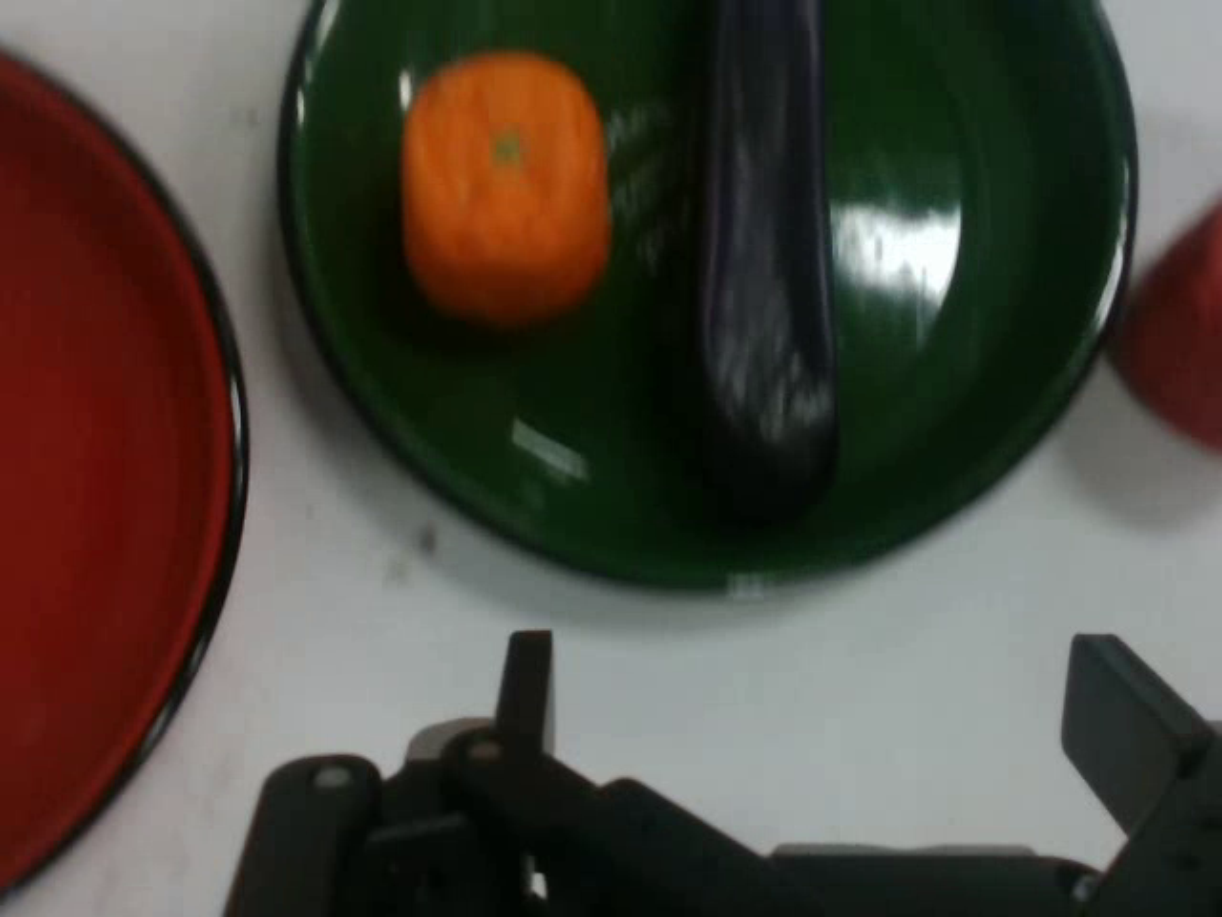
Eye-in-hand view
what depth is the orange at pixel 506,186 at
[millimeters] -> 277 millimeters
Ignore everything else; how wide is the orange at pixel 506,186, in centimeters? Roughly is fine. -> 5 centimeters
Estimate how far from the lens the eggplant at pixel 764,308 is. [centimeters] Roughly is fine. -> 29 centimeters
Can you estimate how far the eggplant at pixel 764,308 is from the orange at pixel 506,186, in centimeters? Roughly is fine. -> 7 centimeters
